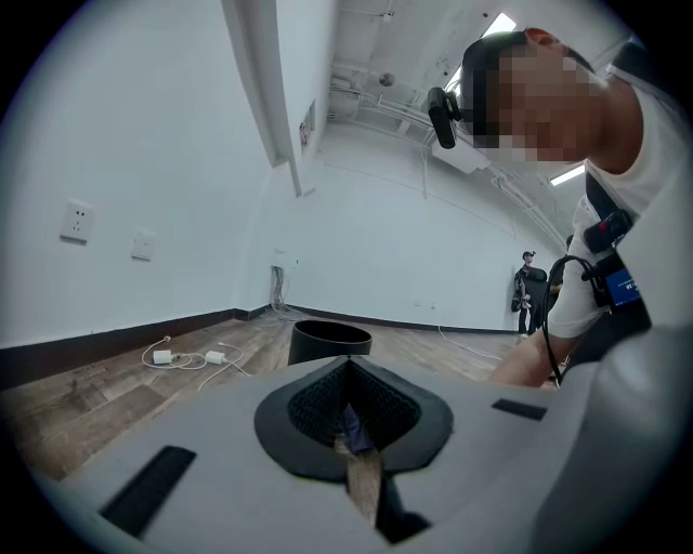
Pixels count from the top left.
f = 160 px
<question>Can you tell how far the point at (345, 239) is from the camera? In feet, please. Leave out the unit.</question>
<answer>6.9</answer>
<question>What distance is the point at (468, 321) from the camera at? In feet, please. Leave out the unit.</question>
<answer>7.6</answer>
<question>Looking at this photo, what's the depth of the point at (476, 246)? In feet, please. Leave out the unit.</question>
<answer>8.0</answer>
<question>What is the true 3D distance from the point at (345, 239) to the point at (360, 158)? In feet, please. Leave out the unit.</question>
<answer>4.5</answer>
<question>Which is nearer to the camera, would you say: the point at (371, 155) or the point at (251, 304)?</question>
<answer>point at (251, 304)</answer>
<question>what depth is the point at (302, 311) at
In feet, please. Leave out the unit.</question>
<answer>6.4</answer>
<question>Let me check the distance from the point at (302, 311) to the point at (251, 304). In feet, please. Leave out the unit.</question>
<answer>2.5</answer>
